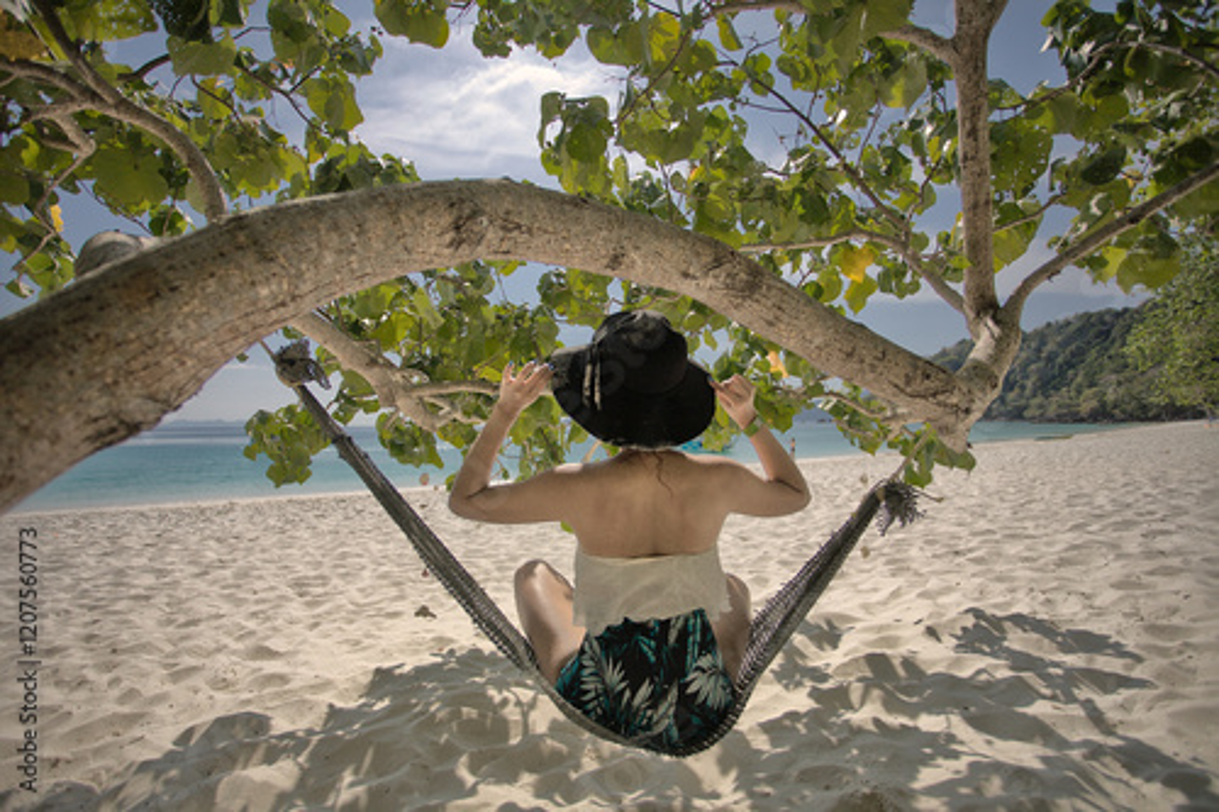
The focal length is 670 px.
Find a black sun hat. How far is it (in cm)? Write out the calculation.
Position in the image: (635, 384)
Opposite edges: (554, 357), (713, 410)
Apparent size = sqrt((713 - 554)^2 + (410 - 357)^2) = 168 px
Actual size: about 36.0 cm
Depth = focal length * actual size / apparent size = 670 * 36.0 / 168 = 143.6 cm
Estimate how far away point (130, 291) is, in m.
0.75
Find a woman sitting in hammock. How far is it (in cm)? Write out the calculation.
Position in the image: (635, 530)
Opposite edges: (620, 315), (654, 740)
Apparent size = sqrt((654 - 620)^2 + (740 - 315)^2) = 426 px
Actual size: about 94.6 cm
Depth = focal length * actual size / apparent size = 670 * 94.6 / 426 = 148.8 cm
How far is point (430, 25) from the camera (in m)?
1.30
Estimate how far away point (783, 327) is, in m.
1.26
